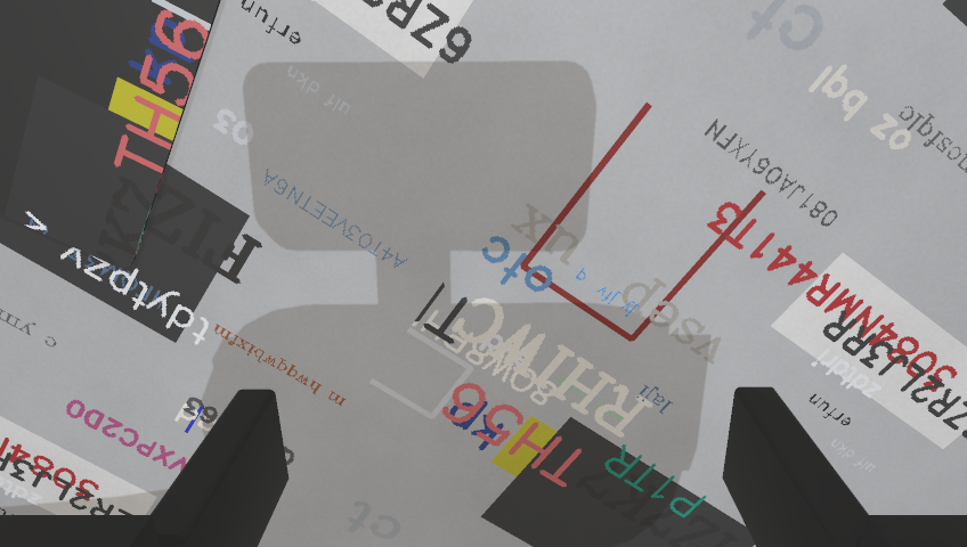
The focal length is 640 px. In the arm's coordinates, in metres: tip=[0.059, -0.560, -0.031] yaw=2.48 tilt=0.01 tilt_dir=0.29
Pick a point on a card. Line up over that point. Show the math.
Card: pixel (94, 113)
Spot straight below the gripper: (503, 307)
Offset right in the picture ≈ -0.085 m
Offset up in the picture ≈ 0.045 m
Picture right, in the arm's axes = (cos(yaw), sin(yaw)) = (cos(2.48), sin(2.48)) = (-0.789, 0.614)
Picture up, in the arm's axes = (-sin(yaw), cos(yaw)) = (-0.614, -0.789)
Move = offset right × picture right + offset up × picture up = -0.085 × (-0.789, 0.614) + 0.045 × (-0.614, -0.789) = (0.039, -0.088) m
Target = tip + move = (0.059, -0.560) + (0.039, -0.088) = (0.098, -0.648) m
Distance to move = √(0.039² + (-0.088)²) = 0.096 m
Lined up to begin with (within 0.02 m)? 0.096 ≥ 0.02, so no
